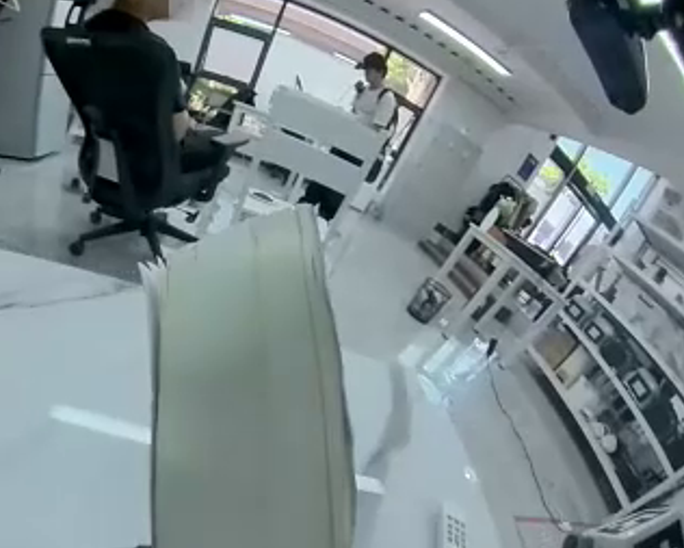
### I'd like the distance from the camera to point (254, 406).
Approx. 7.5 centimetres.

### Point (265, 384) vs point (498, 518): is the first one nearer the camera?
Yes.

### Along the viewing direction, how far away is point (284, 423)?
Approx. 7.3 centimetres.

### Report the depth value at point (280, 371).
Approx. 7.9 centimetres.

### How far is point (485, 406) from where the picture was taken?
Approx. 211.9 centimetres.

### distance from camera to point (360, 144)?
Approx. 113.0 centimetres.

